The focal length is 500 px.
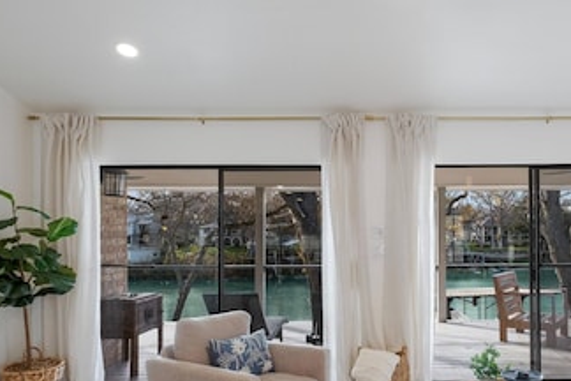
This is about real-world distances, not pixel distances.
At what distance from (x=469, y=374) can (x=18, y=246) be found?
3.91 metres

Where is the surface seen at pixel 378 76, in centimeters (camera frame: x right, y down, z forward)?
(75, -89, 399)

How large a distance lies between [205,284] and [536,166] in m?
3.28

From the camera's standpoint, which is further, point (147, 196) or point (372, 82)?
point (147, 196)

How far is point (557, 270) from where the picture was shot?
422 cm

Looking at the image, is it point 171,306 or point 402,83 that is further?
point 171,306

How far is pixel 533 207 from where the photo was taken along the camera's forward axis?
4.29m

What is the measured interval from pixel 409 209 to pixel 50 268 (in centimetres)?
287

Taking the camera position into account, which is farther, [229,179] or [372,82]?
[229,179]

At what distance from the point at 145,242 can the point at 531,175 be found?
144 inches

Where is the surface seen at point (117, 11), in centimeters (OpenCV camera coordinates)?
(-102, -112, 361)

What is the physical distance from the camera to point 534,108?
4.20 meters

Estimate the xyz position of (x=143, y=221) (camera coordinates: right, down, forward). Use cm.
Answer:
(-127, 31, 505)

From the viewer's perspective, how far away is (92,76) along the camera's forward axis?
14.4 feet

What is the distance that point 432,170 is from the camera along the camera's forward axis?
4267 mm

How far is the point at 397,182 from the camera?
170 inches

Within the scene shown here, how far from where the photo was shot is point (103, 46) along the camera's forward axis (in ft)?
13.1

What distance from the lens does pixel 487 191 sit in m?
4.58

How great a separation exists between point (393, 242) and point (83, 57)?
108 inches

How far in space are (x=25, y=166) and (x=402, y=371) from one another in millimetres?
3694

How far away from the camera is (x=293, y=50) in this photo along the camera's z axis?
150 inches
